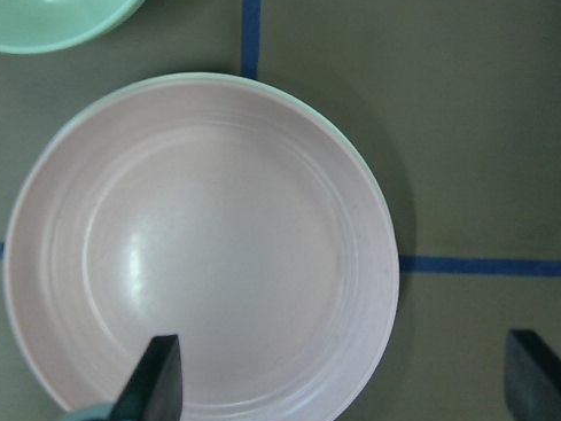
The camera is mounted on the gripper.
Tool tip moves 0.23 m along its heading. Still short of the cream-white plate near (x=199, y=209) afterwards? nope
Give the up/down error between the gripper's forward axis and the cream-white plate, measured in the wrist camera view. up 0.011 m
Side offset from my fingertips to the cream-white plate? left 0.069 m
